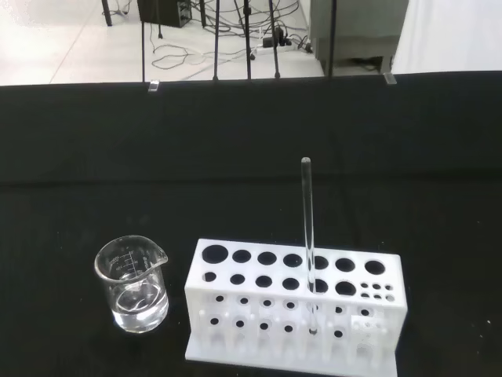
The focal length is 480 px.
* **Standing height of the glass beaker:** 9.6 cm.
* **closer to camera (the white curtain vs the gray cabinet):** The white curtain.
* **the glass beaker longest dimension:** 11.3 cm.
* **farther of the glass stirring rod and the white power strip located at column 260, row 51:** The white power strip.
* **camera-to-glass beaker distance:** 57.2 cm.
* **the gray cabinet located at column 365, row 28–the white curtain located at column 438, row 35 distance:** 80.2 cm.
